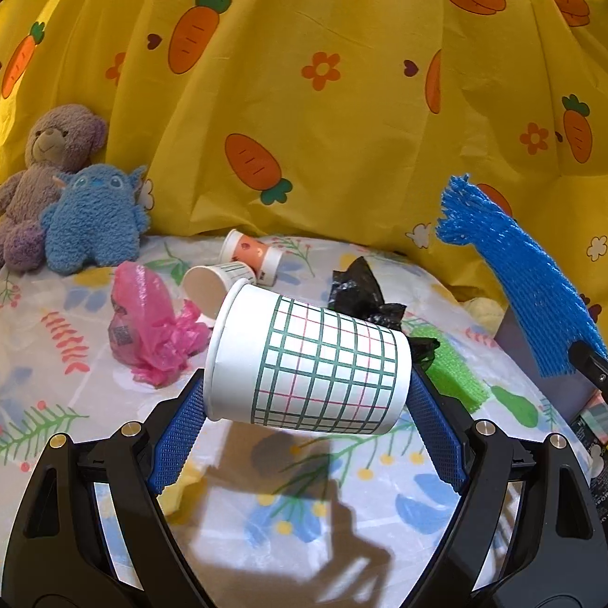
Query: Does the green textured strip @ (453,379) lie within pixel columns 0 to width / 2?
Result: no
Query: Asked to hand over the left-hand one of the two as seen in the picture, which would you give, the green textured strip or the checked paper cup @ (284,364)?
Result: the checked paper cup
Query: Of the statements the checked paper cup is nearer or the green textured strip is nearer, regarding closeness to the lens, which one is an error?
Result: the green textured strip is nearer
